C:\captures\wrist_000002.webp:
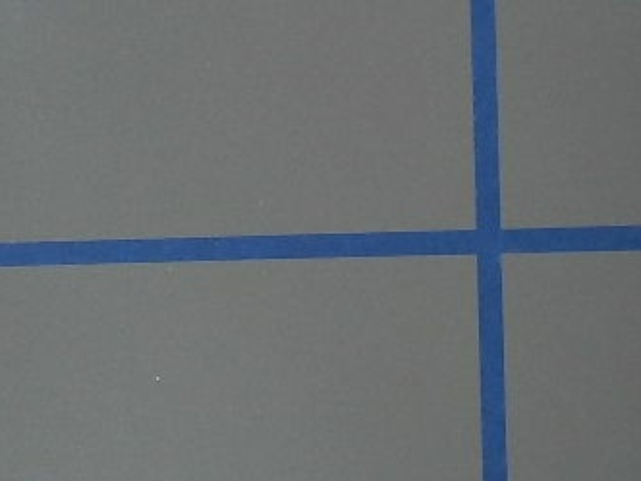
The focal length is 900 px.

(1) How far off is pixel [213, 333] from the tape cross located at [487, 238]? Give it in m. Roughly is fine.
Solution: Straight line: 0.12 m.
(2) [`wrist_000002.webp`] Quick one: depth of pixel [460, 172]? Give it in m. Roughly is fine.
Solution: Estimated at 0.37 m.
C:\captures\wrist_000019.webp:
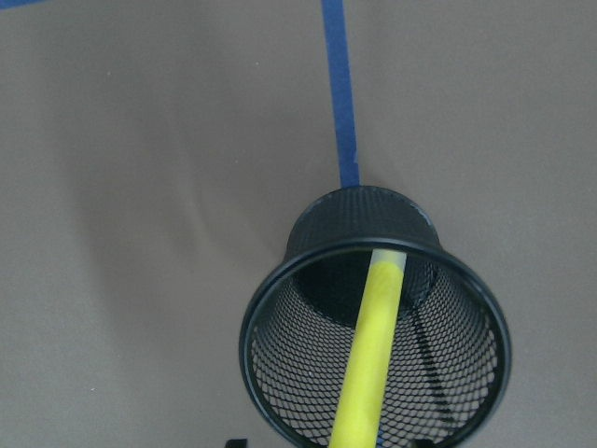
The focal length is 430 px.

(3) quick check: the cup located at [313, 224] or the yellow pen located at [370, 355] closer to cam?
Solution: The yellow pen is in front.
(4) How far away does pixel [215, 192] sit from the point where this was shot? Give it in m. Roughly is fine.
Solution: 0.23 m.
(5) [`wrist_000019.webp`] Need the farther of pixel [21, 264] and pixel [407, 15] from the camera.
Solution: It's pixel [21, 264].
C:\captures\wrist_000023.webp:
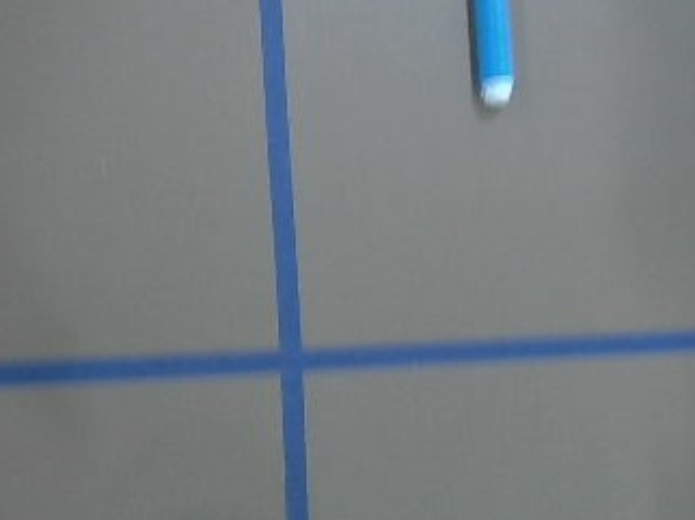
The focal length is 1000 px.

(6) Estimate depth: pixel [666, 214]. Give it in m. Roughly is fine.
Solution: Looks like 0.50 m.
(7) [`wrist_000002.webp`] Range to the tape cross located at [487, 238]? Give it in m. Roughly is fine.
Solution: Around 0.37 m.
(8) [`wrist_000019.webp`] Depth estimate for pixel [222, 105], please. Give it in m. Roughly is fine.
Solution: It's roughly 0.22 m from the lens.
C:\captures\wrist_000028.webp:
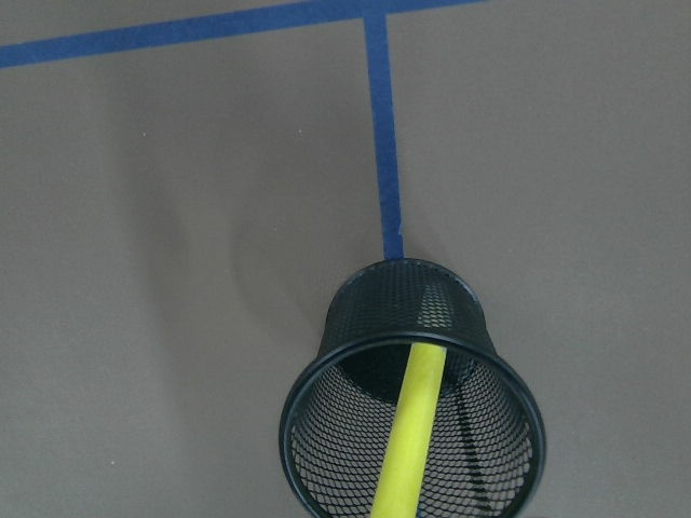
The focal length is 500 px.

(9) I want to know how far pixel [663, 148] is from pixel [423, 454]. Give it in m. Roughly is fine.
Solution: roughly 0.17 m
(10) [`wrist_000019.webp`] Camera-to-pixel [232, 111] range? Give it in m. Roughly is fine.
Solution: I'd say 0.22 m.
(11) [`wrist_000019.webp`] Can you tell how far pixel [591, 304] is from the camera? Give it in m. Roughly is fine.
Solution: Roughly 0.23 m.
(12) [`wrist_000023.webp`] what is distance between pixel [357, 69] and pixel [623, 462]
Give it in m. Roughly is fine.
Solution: It's about 0.23 m.
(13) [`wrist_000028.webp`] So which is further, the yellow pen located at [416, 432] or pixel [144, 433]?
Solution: Pixel [144, 433], by depth.
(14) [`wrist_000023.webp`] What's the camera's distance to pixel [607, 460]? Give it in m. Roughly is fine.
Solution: Roughly 0.48 m from the viewpoint.
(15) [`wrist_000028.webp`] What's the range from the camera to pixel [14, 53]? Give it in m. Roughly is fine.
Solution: The depth is 0.24 m.
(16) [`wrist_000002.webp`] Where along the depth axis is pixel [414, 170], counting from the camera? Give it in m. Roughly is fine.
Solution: It's about 0.37 m away.
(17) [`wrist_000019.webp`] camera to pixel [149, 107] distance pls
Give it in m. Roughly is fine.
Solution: 0.23 m from the camera.
